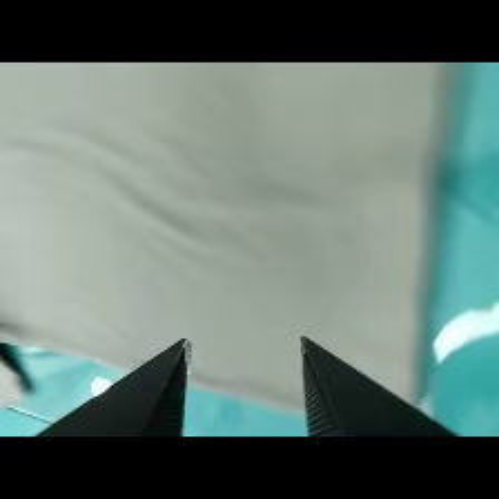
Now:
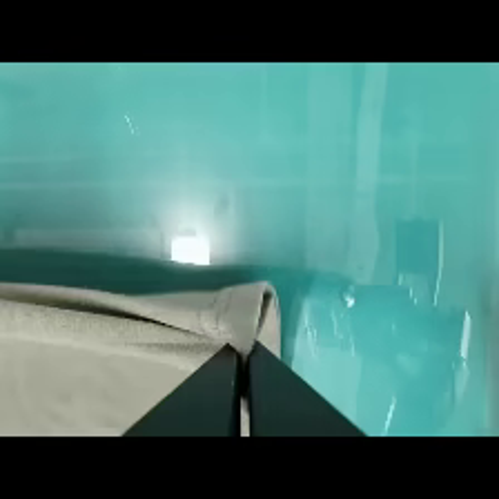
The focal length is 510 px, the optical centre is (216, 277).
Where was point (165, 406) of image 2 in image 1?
on the gripper
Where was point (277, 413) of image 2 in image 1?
on the gripper
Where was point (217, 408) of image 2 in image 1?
on the gripper
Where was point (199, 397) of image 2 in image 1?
on the gripper
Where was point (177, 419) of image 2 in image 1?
on the gripper
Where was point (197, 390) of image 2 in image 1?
on the gripper
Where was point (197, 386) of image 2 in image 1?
on the gripper
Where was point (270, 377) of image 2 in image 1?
on the gripper
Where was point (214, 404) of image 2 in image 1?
on the gripper
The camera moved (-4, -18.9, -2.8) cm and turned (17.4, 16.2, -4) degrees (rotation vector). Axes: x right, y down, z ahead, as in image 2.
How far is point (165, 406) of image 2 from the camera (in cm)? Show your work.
Match in image 1: it moves with the camera, so can't triangulate
Estimated depth ≈ 11.5 cm
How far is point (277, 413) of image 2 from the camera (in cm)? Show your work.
Match in image 1: it moves with the camera, so can't triangulate
Estimated depth ≈ 11.5 cm
